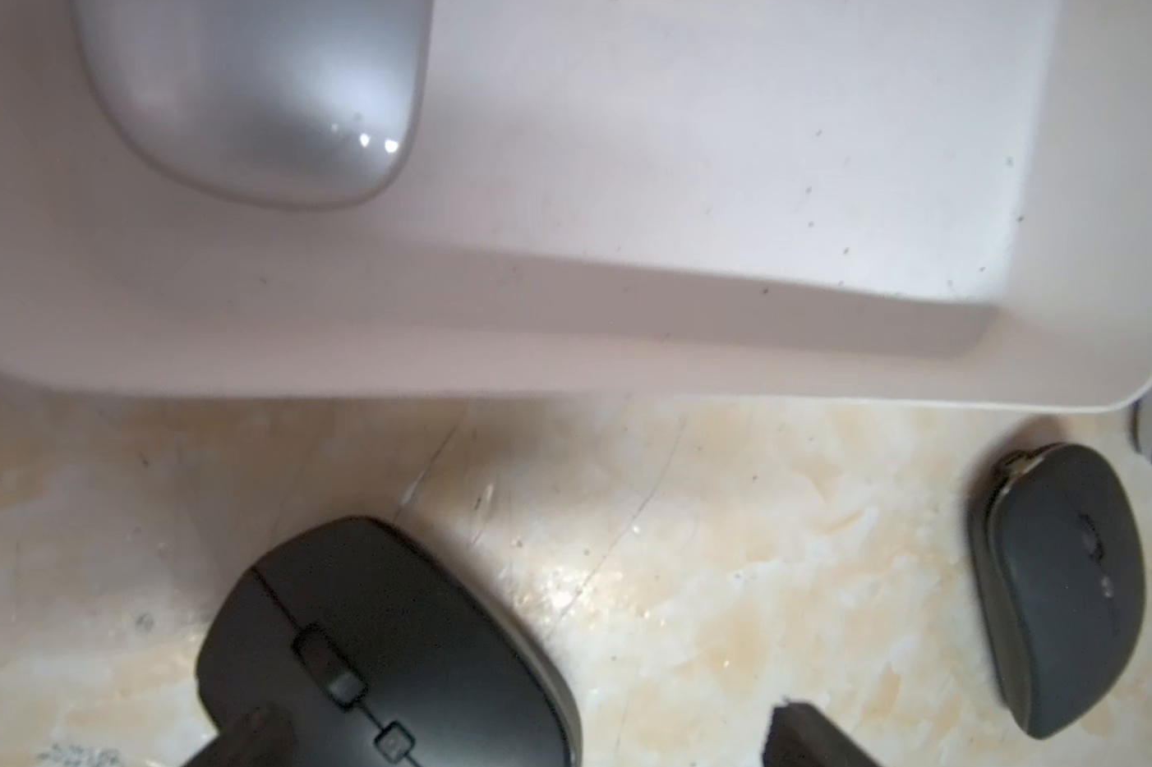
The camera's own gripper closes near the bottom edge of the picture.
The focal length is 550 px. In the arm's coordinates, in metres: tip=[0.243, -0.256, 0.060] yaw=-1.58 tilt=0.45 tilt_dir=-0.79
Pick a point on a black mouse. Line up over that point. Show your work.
Black mouse: at (430, 706)
Where the gripper would land: (481, 651)
Offset right in the picture ≈ -0.011 m
Offset up in the picture ≈ -0.009 m
Picture right, in the arm's axes = (cos(yaw), sin(yaw)) = (cos(-1.58), sin(-1.58)) = (-0.009, -1.000)
Picture up, in the arm's axes = (-sin(yaw), cos(yaw)) = (1.000, -0.009)
Move = offset right * picture right + offset up * picture up = -0.011 * (-0.009, -1.000) + (-0.009) * (1.000, -0.009) = (-0.009, 0.011) m
Goal = tip + move = (0.243, -0.256) + (-0.009, 0.011) = (0.234, -0.245) m
Distance to move = sqrt((-0.009)^2 + 0.011^2) = 0.014 m
Lined up before moving (within 0.02 m)? 0.014 < 0.02, so yes
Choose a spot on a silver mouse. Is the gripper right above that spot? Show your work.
Silver mouse: at (255, 46)
Where the gripper would land: (481, 651)
Offset right in the picture ≈ -0.037 m
Offset up in the picture ≈ 0.108 m
Picture right, in the arm's axes = (cos(yaw), sin(yaw)) = (cos(-1.58), sin(-1.58)) = (-0.009, -1.000)
Picture up, in the arm's axes = (-sin(yaw), cos(yaw)) = (1.000, -0.009)
Move = offset right * picture right + offset up * picture up = -0.037 * (-0.009, -1.000) + 0.108 * (1.000, -0.009) = (0.108, 0.036) m
Goal = tip + move = (0.243, -0.256) + (0.108, 0.036) = (0.351, -0.220) m
Distance to move = sqrt(0.108^2 + 0.036^2) = 0.114 m
Lined up (within 0.02 m)? 0.114 >= 0.02, so no
